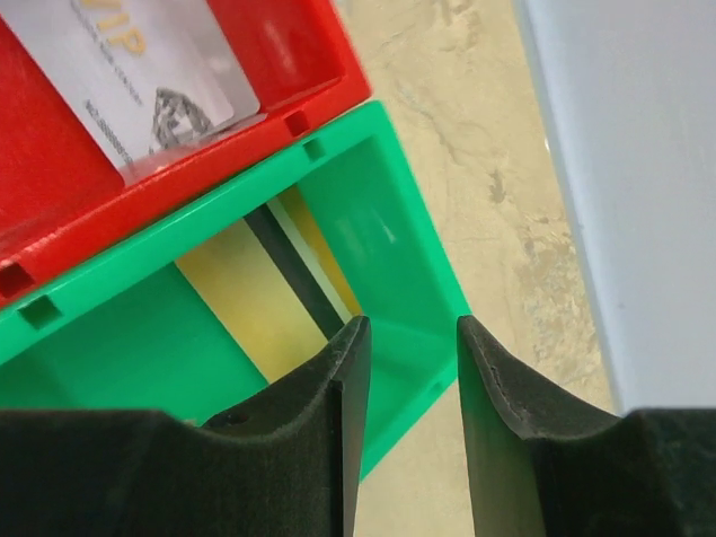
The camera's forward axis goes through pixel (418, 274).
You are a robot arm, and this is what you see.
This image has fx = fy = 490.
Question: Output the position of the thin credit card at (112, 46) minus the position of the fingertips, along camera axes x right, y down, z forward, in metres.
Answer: (-0.111, -0.099, 0.028)

